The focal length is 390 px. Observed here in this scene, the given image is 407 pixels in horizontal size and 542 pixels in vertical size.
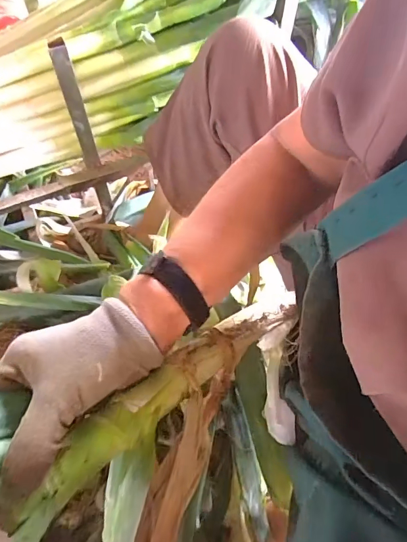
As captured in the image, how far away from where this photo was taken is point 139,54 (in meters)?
0.567

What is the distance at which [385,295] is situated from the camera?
224 millimetres

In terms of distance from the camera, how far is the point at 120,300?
0.295 metres

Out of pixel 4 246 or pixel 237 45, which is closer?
pixel 237 45

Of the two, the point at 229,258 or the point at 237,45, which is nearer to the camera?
the point at 229,258

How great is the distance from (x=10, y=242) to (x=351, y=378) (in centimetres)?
73.1

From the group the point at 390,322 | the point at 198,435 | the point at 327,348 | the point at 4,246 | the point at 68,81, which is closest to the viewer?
the point at 390,322

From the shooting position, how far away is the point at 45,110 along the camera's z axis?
611 mm

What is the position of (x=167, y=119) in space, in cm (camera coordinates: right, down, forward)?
(-5.8, -25.1, 60.8)

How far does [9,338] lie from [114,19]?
1.585 ft

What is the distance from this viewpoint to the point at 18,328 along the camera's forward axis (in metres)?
0.580

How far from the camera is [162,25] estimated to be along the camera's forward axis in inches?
21.41

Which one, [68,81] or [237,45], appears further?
[68,81]

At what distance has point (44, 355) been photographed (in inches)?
10.77

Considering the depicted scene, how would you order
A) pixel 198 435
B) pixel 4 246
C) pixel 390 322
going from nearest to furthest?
1. pixel 390 322
2. pixel 198 435
3. pixel 4 246

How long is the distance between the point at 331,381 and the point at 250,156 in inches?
8.05

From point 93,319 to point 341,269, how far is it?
0.173 meters

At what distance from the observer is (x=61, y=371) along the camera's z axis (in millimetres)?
260

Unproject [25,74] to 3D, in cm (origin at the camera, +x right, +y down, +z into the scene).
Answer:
(-26.5, -29.7, 56.1)

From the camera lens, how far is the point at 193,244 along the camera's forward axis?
312mm

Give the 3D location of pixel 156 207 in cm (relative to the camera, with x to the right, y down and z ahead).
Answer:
(-8.4, -11.9, 69.3)

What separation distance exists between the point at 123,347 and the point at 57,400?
4.9 centimetres
